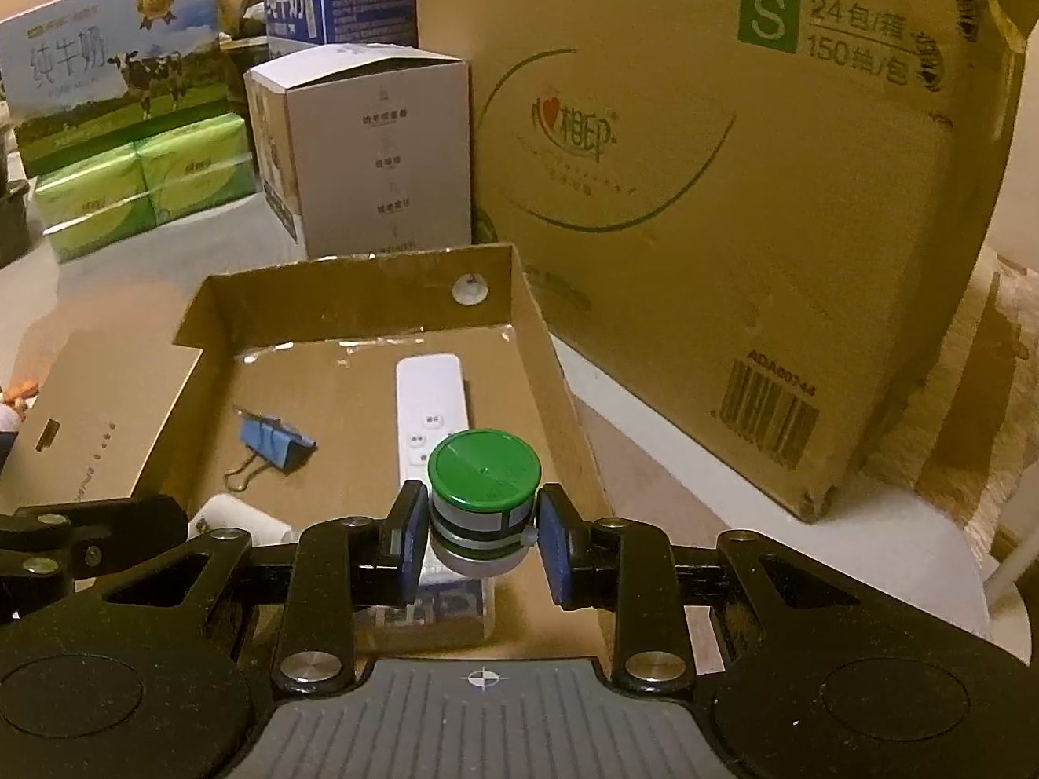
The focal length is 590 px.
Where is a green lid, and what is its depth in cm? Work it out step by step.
Pixel: (481, 470)
Opposite edges: (428, 471), (540, 471)
Size in the image = 540 - 428 = 112 px
Real size ≈ 2.6 cm
Depth = focal length * real size / size in the image = 590 * 2.6 / 112 = 13.7 cm
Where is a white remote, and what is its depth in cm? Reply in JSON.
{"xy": [429, 382], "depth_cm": 34.4}
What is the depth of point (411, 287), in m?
0.39
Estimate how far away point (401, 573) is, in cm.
9.5
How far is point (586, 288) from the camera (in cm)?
36.4
